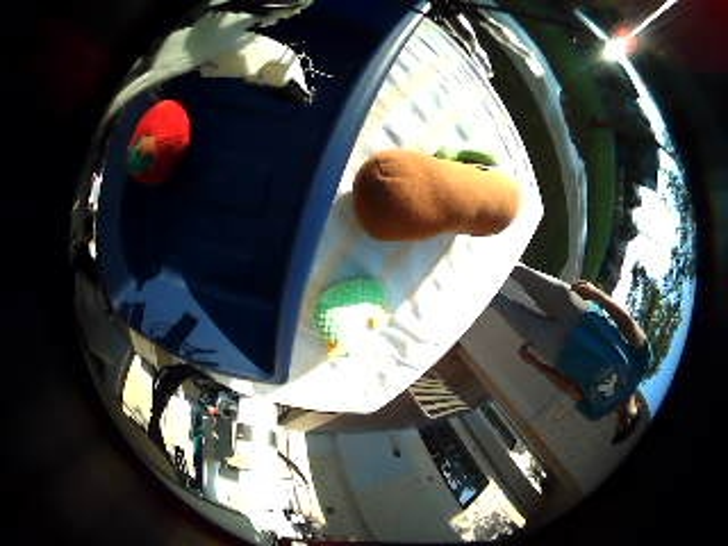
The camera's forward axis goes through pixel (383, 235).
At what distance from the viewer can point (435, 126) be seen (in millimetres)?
176

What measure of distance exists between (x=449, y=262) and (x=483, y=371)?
5.818 ft

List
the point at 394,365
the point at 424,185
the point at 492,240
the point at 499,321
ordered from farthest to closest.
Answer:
the point at 499,321 > the point at 394,365 > the point at 492,240 > the point at 424,185

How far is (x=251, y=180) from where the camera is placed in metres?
0.14

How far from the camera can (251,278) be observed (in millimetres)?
166

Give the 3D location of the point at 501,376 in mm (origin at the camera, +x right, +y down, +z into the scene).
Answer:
(1045, 1085, 1034)

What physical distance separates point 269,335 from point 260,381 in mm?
49

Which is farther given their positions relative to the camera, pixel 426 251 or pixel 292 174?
pixel 426 251

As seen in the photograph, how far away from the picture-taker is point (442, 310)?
11.38 inches

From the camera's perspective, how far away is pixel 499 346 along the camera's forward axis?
47.89 inches

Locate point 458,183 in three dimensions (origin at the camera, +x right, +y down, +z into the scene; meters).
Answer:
(0.061, -0.052, 0.121)

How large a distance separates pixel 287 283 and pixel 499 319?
1860mm

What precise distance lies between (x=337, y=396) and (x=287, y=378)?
0.910 ft

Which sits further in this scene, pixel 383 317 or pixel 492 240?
pixel 492 240

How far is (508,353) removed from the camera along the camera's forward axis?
111.1cm

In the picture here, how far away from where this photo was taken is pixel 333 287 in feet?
0.60

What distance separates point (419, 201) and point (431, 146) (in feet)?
0.39

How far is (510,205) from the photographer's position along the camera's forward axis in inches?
5.95

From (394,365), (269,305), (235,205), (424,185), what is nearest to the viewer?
(424,185)

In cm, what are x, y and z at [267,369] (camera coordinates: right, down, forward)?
(-9.8, 10.4, 11.1)

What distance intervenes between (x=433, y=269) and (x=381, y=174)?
0.575 ft

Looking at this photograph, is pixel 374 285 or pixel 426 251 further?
pixel 426 251

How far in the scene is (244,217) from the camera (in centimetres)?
14.4
